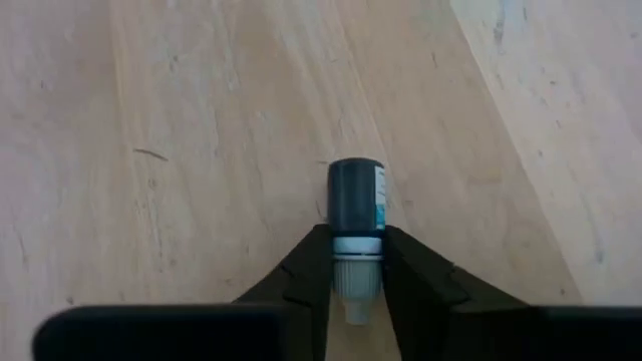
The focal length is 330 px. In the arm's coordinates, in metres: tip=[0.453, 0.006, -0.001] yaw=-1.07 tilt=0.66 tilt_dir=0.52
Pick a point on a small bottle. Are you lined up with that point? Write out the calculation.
Small bottle: pixel (355, 217)
Where the gripper would land if lowered straight down: (354, 237)
Gap right in the image ≈ -0.001 m
Gap up in the image ≈ 0.004 m
Image right, in the arm's axes = (cos(yaw), sin(yaw)) = (cos(-1.07), sin(-1.07)) = (0.480, -0.877)
Image up, in the arm's axes = (-sin(yaw), cos(yaw)) = (0.877, 0.480)
Move = gap right × image right + gap up × image up = -0.001 × (0.480, -0.877) + 0.004 × (0.877, 0.480) = (0.003, 0.003) m
Goal = tip + move = (0.453, 0.006) + (0.003, 0.003) = (0.456, 0.009) m
Length of the move = √(0.003² + 0.003²) = 0.004 m
Lined up (within 0.02 m)? 0.004 < 0.02, so yes
